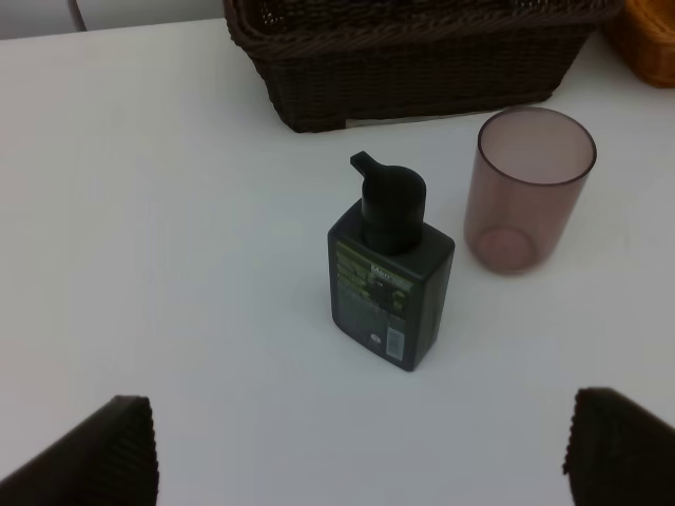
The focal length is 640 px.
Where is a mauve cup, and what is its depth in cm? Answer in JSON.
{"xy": [527, 190], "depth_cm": 36.2}
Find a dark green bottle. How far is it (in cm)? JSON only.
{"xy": [390, 275], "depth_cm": 32.8}
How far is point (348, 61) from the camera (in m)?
0.471
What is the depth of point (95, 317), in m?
0.431
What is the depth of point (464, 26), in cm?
44.7
